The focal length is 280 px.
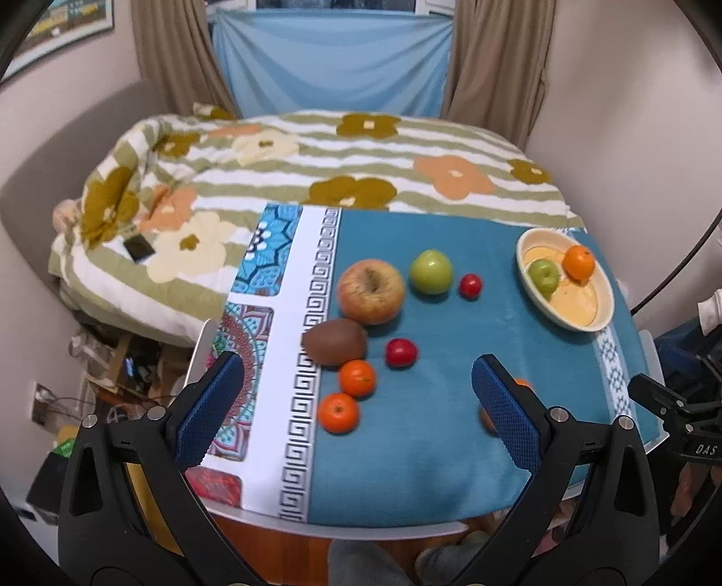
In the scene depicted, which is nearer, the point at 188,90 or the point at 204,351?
the point at 204,351

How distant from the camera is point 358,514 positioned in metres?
0.182

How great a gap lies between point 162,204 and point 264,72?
0.989 meters

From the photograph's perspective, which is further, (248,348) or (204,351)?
(248,348)

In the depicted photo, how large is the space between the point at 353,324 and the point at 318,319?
0.178ft

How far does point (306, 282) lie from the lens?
1.129ft

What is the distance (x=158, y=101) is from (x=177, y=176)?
32.31 inches

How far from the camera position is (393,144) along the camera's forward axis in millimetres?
973

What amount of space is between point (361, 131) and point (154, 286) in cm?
93.7

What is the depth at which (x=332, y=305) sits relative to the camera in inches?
12.84

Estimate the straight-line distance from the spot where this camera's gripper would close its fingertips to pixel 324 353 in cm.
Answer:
14.0

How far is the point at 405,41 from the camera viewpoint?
106.2cm

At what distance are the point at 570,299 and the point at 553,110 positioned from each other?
48.72 inches

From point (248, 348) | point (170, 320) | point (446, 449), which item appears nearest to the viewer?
point (446, 449)

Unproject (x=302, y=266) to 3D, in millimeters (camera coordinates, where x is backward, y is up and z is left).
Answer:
(-360, 13, 74)

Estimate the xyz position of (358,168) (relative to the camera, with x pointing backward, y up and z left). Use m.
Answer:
(-0.849, 0.346, 0.002)

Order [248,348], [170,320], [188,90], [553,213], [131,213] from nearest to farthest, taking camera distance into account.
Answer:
1. [248,348]
2. [170,320]
3. [131,213]
4. [553,213]
5. [188,90]

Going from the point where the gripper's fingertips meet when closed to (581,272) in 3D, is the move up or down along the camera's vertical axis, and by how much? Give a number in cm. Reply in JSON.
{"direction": "up", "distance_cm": 4.1}

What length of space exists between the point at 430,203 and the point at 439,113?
101.9 centimetres

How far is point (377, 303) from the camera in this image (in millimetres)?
268

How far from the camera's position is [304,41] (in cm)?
104.7

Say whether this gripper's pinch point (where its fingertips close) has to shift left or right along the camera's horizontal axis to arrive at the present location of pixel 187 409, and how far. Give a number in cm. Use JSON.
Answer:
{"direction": "left", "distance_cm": 5.2}

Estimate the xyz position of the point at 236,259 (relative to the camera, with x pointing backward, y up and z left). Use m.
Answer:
(-0.600, 0.039, 0.285)

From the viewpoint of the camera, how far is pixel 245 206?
737mm

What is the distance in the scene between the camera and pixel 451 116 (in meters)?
1.283

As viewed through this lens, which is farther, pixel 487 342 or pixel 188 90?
pixel 188 90

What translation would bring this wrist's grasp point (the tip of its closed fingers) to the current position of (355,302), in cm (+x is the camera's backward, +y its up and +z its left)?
(-13.9, 0.9, 0.3)
